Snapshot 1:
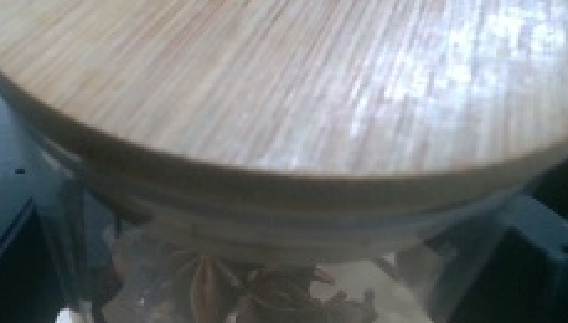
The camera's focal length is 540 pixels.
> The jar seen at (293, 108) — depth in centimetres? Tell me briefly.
The camera is 5.1 cm from the jar seen at (293, 108).
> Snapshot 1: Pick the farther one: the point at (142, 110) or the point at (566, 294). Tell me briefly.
The point at (566, 294) is deeper.
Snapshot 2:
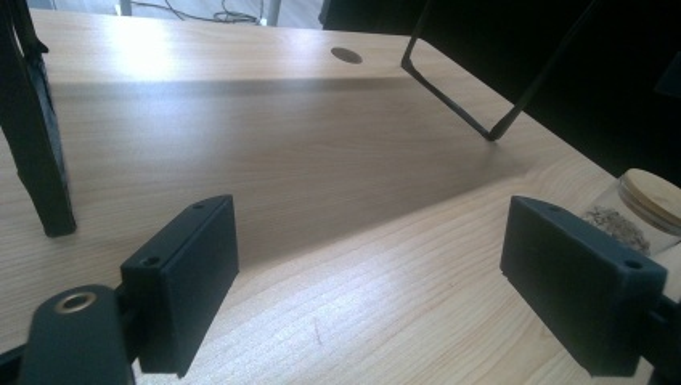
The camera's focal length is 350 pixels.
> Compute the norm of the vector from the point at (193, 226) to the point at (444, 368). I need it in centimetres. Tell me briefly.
It's about 18.1 cm.
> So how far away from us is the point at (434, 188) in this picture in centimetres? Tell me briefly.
Around 32.9 cm.
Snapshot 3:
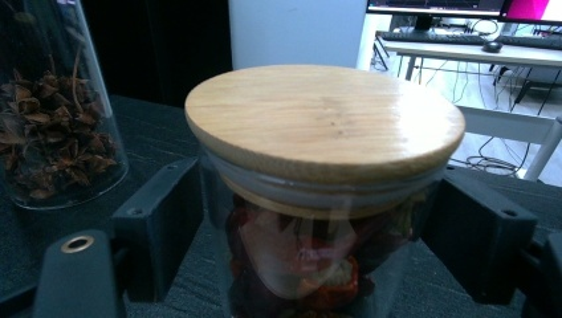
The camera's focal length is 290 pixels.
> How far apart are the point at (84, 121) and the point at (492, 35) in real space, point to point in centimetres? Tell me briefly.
Roughly 161.2 cm in a straight line.
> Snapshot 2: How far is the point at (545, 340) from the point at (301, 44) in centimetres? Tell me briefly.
roughly 45.0 cm
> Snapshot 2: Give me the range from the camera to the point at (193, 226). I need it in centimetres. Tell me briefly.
About 7.9 cm from the camera.
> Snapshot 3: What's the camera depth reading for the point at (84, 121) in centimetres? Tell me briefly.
About 14.0 cm.
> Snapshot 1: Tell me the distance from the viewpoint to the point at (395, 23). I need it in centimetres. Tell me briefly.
The camera is 6.4 cm from the point at (395, 23).
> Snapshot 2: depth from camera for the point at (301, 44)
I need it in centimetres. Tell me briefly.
Somewhere near 49.3 cm.
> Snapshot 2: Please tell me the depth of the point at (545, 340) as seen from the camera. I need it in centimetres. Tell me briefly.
24.1 cm from the camera.
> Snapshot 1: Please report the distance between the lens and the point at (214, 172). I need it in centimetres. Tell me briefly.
About 4.5 cm.
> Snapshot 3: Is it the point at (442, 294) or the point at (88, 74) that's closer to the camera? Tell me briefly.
Going with the point at (442, 294).
